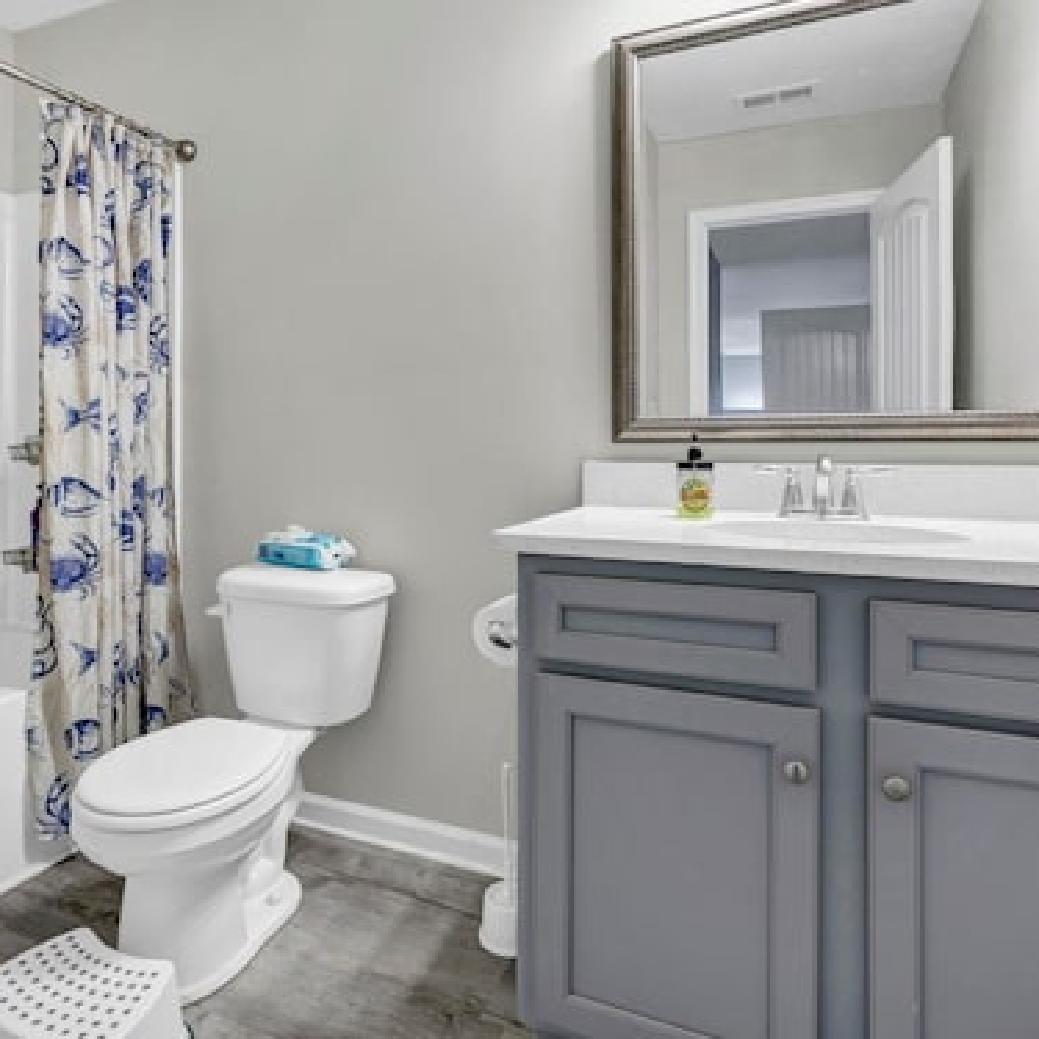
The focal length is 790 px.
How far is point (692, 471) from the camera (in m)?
1.595
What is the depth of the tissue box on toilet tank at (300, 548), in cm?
201.6
